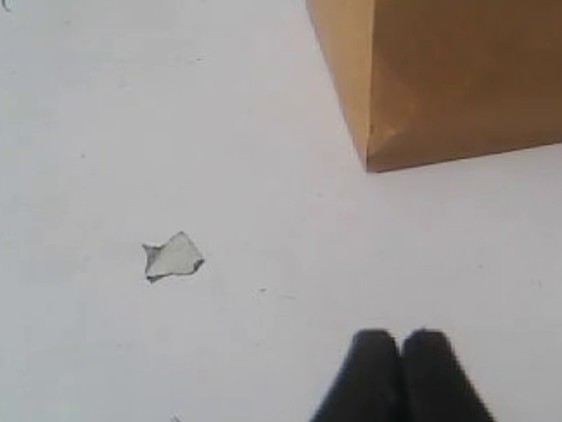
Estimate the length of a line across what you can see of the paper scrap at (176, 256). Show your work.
Actual size ≈ 1.9 cm
Edges: (145, 267), (197, 249)
Apparent size = √((197 − 145)² + (267 − 249)²) = 55 px
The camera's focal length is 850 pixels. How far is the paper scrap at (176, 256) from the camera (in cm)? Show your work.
Distance = focal length × actual size ÷ apparent size = 850 × 1.9 ÷ 55 = 29.4 cm
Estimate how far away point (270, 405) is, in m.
0.262
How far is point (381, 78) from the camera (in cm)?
31.3
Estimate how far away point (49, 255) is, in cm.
30.6
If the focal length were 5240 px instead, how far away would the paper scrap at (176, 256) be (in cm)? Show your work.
Distance = focal length × actual size ÷ apparent size = 5240 × 1.9 ÷ 55 = 181.0 cm
